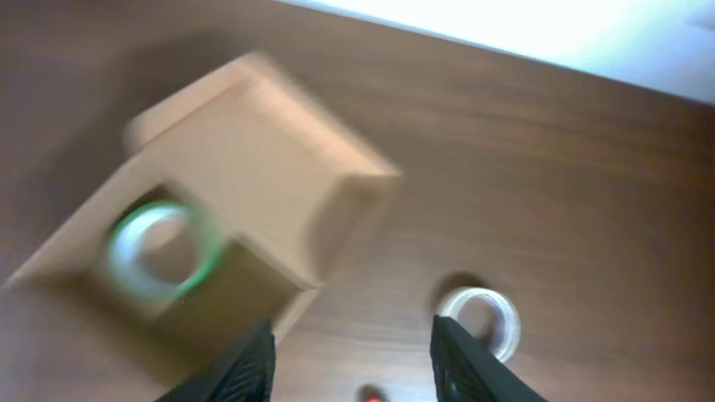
[request] What is the Euclidean distance from the gripper fingertips to the box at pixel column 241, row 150, in cm? No need to be exact.
[reply] 37
